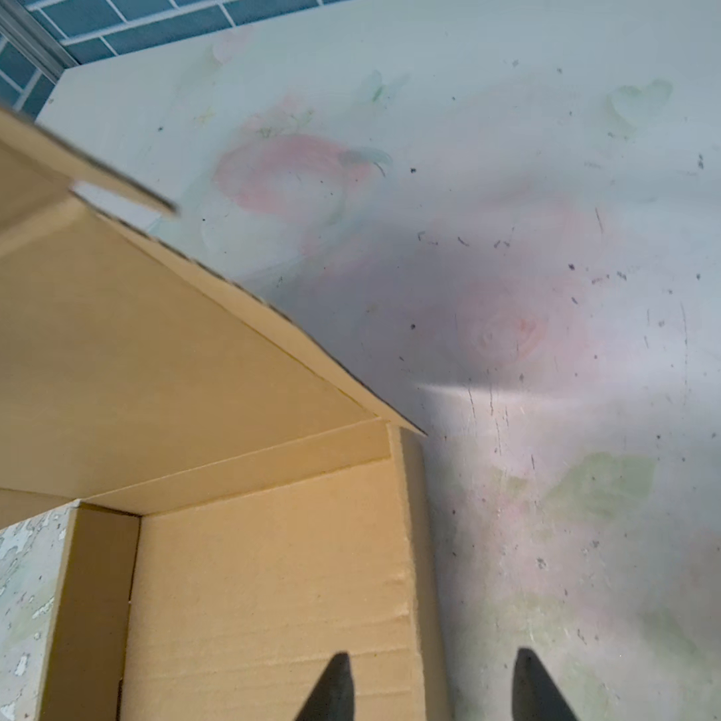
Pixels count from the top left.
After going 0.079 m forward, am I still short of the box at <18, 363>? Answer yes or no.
no

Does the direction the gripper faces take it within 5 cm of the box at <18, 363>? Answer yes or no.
no

